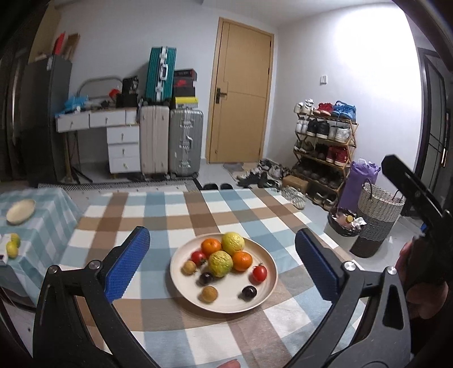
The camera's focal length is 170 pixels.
Which one is closer to the lens, the table stand suitcases or the door, in this image?
(1) the table stand suitcases (2) the door
Answer:
1
Which one is closer to the lens, the cream plate or the checked tablecloth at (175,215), in this image?
(1) the cream plate (2) the checked tablecloth
Answer:
1
I'm curious how long the table stand suitcases is.
(1) 1.2 m (2) 0.8 m (3) 0.5 m
Answer:
2
Tell me the width of the table stand suitcases in the real world.
(1) 0.6 m (2) 0.9 m (3) 0.3 m (4) 1.5 m
Answer:
3
I'd like the distance from the camera to the shoe rack.
(1) 1.5 m (2) 0.4 m (3) 1.0 m (4) 0.7 m
Answer:
1
